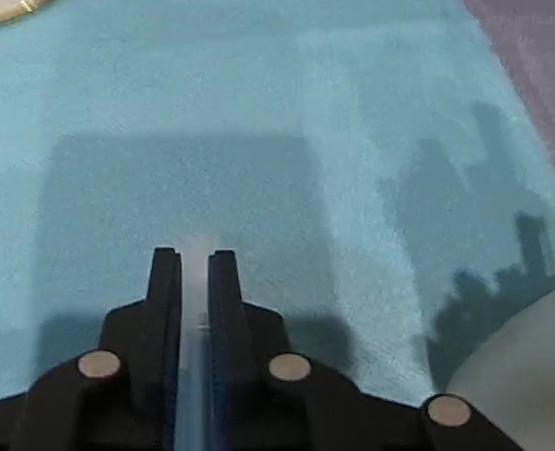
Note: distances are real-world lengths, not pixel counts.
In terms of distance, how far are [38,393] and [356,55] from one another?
0.171 m

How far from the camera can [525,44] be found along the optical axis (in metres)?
0.216

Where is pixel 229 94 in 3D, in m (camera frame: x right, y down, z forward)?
(-0.017, -0.047, 0.180)

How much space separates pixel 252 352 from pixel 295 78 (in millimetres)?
125

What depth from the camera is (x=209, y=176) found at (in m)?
0.165

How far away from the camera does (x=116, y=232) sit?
0.152 m

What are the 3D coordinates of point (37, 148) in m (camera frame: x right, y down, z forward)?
(-0.082, -0.025, 0.160)

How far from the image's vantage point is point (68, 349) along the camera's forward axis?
135 millimetres

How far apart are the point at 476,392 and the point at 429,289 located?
38mm

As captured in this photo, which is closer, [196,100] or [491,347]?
[491,347]

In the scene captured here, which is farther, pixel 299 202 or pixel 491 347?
pixel 299 202

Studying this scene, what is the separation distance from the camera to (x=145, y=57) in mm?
182

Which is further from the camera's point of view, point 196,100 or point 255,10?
point 255,10

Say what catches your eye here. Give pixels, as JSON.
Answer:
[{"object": "clear pen", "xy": [199, 252]}]

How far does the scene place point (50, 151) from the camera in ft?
0.524

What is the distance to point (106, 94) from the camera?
0.567ft

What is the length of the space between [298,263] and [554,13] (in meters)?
0.203

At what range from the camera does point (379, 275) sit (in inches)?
6.24
